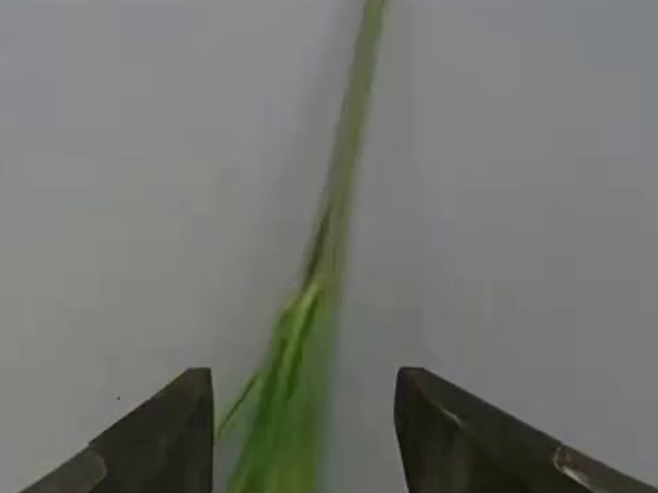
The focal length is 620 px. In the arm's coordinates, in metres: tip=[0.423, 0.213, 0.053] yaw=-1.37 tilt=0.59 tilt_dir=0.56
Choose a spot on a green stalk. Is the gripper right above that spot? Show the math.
Green stalk: pixel (290, 381)
Spot straight below the gripper: (330, 404)
Error right in the picture: about -0.010 m
Error up in the picture: about 0.006 m
Picture right, in the arm's axes = (cos(yaw), sin(yaw)) = (cos(-1.37), sin(-1.37)) = (0.199, -0.980)
Picture up, in the arm's axes = (-sin(yaw), cos(yaw)) = (0.980, 0.199)
Move = error right * picture right + error up * picture up = -0.010 * (0.199, -0.980) + 0.006 * (0.980, 0.199) = (0.004, 0.011) m
Goal = tip + move = (0.423, 0.213) + (0.004, 0.011) = (0.427, 0.224) m
Length of the move = sqrt(0.004^2 + 0.011^2) = 0.012 m
Lined up (within 0.02 m)? 0.012 < 0.02, so yes
